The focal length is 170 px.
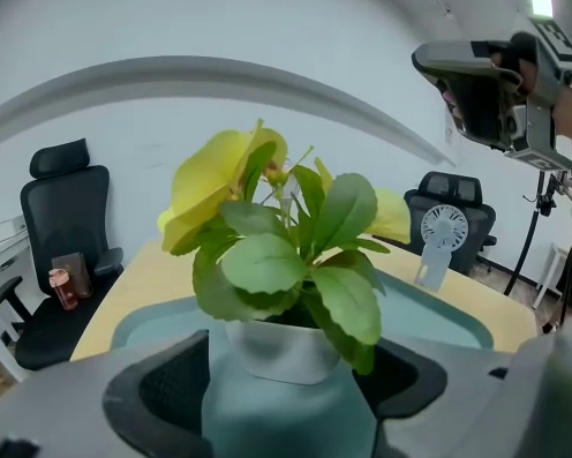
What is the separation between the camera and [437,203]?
85.6 cm

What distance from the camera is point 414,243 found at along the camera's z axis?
924 mm

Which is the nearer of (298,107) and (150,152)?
(150,152)

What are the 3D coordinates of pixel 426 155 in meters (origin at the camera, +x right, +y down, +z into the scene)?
(1.854, -1.021, 1.902)

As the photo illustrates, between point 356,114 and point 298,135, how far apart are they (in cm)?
60.8

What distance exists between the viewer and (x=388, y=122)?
1.374 m

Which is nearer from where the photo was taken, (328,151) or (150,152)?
(150,152)

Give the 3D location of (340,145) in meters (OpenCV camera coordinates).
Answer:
(0.416, -0.639, 1.254)

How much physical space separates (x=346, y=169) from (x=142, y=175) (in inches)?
54.11

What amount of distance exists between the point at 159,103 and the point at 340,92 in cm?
108.7

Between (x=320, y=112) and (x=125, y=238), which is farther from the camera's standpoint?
(x=320, y=112)

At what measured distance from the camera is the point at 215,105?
82.3 cm

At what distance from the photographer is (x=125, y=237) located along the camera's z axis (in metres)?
0.771

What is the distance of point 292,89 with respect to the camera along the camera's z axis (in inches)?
38.60

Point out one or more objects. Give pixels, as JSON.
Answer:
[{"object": "small white pot", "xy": [276, 351]}]

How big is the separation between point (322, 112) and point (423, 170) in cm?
178.1

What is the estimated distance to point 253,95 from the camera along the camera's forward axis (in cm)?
89.4

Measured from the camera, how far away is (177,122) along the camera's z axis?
2.496 feet
